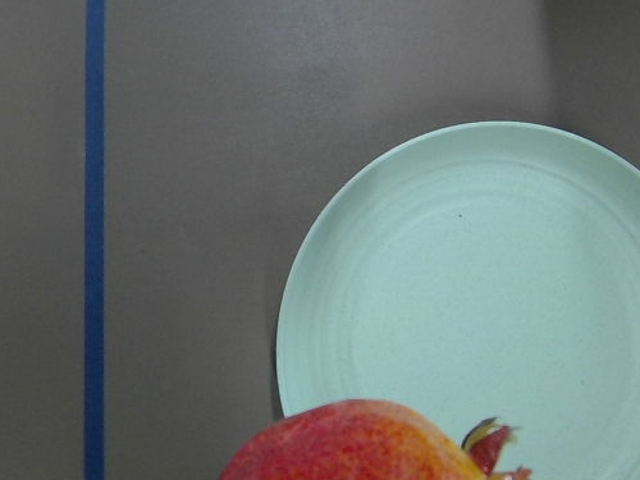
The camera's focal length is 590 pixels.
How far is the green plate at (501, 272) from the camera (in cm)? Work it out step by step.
Physical size ≈ 15.8 cm
Edge pixels: (483, 418), (581, 139)
Apparent size = √((581 − 483)² + (418 − 139)²) = 296 px
Depth = focal length × physical size ÷ apparent size = 590 × 15.8 ÷ 296 = 31.5 cm
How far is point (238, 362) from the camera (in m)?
0.315
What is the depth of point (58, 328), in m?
0.310
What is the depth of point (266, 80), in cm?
33.3
